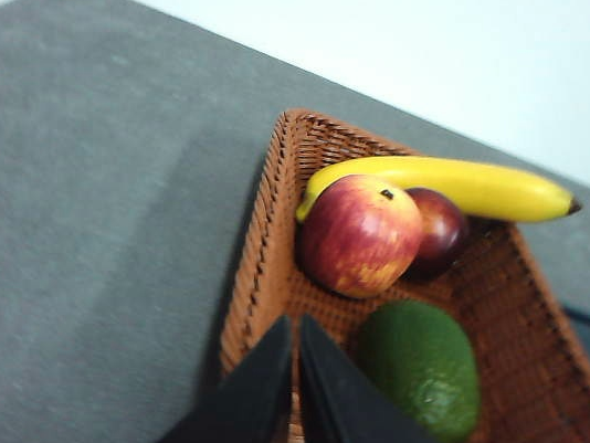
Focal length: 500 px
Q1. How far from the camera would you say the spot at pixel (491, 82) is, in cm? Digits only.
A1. 74.2

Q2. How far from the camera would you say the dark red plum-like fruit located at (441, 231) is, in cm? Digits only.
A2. 33.9

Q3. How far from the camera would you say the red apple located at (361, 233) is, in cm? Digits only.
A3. 28.4

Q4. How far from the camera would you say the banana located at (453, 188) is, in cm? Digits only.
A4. 38.1

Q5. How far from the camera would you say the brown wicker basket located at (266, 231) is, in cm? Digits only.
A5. 24.9

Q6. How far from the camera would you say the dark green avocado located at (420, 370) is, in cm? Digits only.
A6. 22.0

